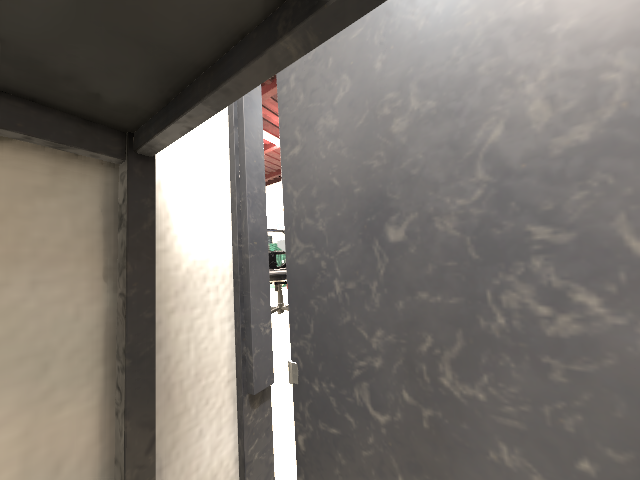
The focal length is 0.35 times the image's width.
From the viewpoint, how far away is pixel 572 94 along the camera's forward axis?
299 millimetres

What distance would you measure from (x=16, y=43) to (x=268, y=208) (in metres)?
7.256

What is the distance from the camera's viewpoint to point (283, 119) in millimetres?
595

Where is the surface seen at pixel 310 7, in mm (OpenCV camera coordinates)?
(-7, -167, 175)

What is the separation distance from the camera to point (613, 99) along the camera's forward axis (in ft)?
0.915

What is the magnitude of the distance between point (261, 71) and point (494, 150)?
325mm

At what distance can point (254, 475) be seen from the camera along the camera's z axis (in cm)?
51.4

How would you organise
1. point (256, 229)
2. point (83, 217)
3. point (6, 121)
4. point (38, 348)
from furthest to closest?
point (256, 229) → point (83, 217) → point (38, 348) → point (6, 121)

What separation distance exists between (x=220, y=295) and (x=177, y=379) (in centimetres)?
16.0

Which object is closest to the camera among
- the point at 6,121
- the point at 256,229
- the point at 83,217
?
the point at 6,121

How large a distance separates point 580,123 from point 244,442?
761 mm

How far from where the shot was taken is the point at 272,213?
7.206 meters

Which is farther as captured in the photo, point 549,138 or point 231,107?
point 231,107

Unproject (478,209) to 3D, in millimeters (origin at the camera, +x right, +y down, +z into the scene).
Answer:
(229, -44, 352)

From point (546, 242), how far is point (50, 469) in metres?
0.680

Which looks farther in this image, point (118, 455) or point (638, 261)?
point (118, 455)

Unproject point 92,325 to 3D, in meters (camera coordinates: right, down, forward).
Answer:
(-0.323, 0.122, 0.346)

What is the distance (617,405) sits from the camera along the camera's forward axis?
268 millimetres

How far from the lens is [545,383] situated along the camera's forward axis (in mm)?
303

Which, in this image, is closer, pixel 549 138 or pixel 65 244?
pixel 549 138

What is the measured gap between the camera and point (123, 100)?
28.7 centimetres

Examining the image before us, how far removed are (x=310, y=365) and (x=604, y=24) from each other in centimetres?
67.1

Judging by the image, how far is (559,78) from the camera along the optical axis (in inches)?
12.07
